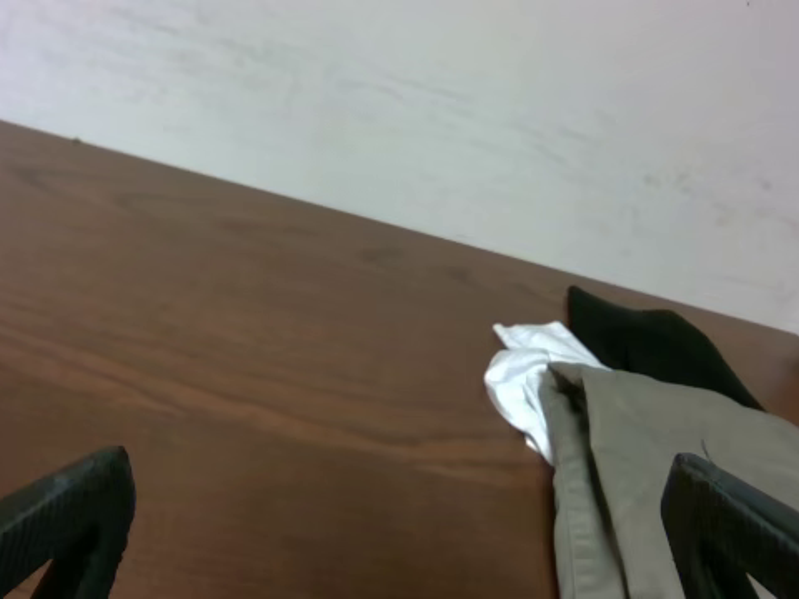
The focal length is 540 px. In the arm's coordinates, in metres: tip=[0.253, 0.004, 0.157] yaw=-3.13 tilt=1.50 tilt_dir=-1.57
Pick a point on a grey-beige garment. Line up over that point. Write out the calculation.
Grey-beige garment: pixel (656, 421)
Spot straight below the gripper: below the picture
Offset right in the picture ≈ 0.186 m
Offset up in the picture ≈ 0.187 m
Picture right, in the arm's axes = (cos(yaw), sin(yaw)) = (cos(-3.13), sin(-3.13)) = (-1.000, -0.012)
Picture up, in the arm's axes = (-sin(yaw), cos(yaw)) = (0.012, -1.000)
Move = offset right · picture right + offset up · picture up = 0.186 · (-1.000, -0.012) + 0.187 · (0.012, -1.000) = (-0.184, -0.189) m
Target = tip + move = (0.253, 0.004) + (-0.184, -0.189) = (0.069, -0.185) m
Length of the move = √((-0.184)² + (-0.189)²) = 0.264 m
Lined up before the move (within 0.02 m)? 0.264 ≥ 0.02, so no
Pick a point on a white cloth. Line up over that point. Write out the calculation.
White cloth: pixel (541, 343)
Spot straight below the gripper: below the picture
Offset right in the picture ≈ 0.159 m
Offset up in the picture ≈ 0.324 m
Picture right, in the arm's axes = (cos(yaw), sin(yaw)) = (cos(-3.13), sin(-3.13)) = (-1.000, -0.012)
Picture up, in the arm's axes = (-sin(yaw), cos(yaw)) = (0.012, -1.000)
Move = offset right · picture right + offset up · picture up = 0.159 · (-1.000, -0.012) + 0.324 · (0.012, -1.000) = (-0.155, -0.326) m
Target = tip + move = (0.253, 0.004) + (-0.155, -0.326) = (0.098, -0.322) m
Length of the move = √((-0.155)² + (-0.326)²) = 0.361 m
Lined up before the move (within 0.02 m)? 0.361 ≥ 0.02, so no
